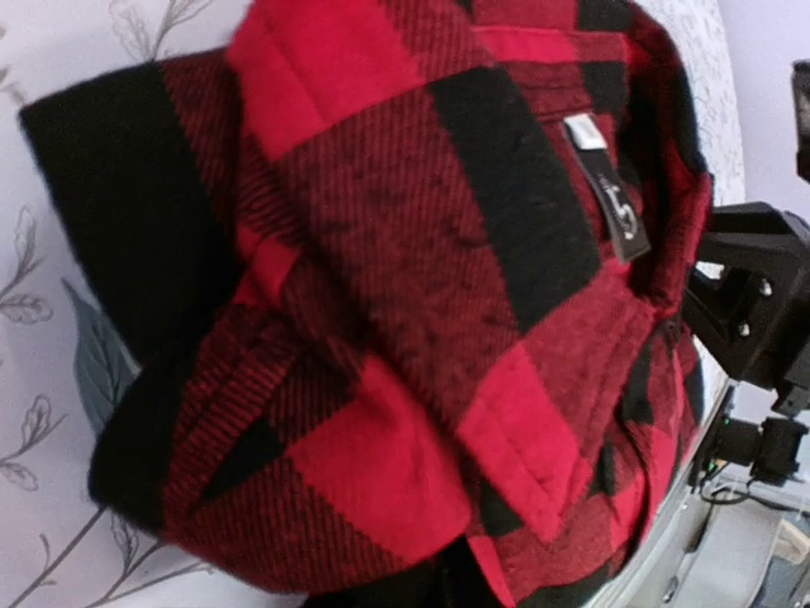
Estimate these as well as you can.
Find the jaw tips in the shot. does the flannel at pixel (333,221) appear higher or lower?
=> higher
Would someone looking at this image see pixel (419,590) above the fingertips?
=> no
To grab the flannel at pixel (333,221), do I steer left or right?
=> left
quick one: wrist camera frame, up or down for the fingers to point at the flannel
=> up
